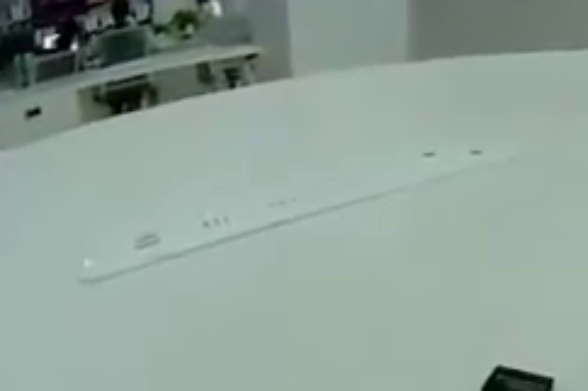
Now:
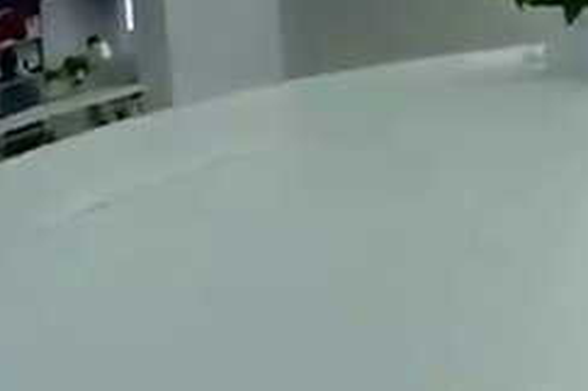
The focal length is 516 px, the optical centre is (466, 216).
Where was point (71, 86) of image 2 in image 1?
[180, 40]
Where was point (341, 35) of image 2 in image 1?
[471, 15]
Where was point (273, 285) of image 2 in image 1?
out of view
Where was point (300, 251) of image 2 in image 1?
out of view
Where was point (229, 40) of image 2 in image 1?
[355, 9]
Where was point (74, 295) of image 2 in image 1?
out of view
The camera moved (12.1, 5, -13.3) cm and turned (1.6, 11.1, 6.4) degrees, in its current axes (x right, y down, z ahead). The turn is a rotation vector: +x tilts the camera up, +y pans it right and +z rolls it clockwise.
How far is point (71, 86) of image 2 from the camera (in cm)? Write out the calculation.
In image 1: (180, 40)
Lens distortion: too large to triangulate
Depth ≈ 312.5 cm
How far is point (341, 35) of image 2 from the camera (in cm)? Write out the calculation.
In image 1: (471, 15)
Lens distortion: too large to triangulate
Depth ≈ 312.2 cm
